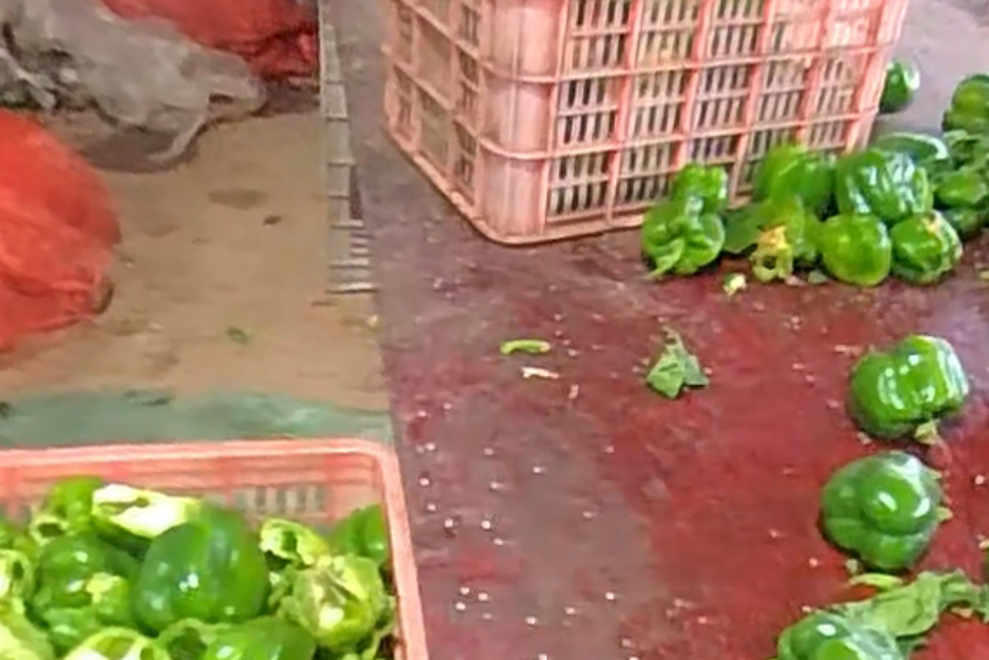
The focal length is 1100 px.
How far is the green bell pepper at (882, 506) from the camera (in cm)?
77.1
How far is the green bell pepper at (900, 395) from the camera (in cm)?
88.8
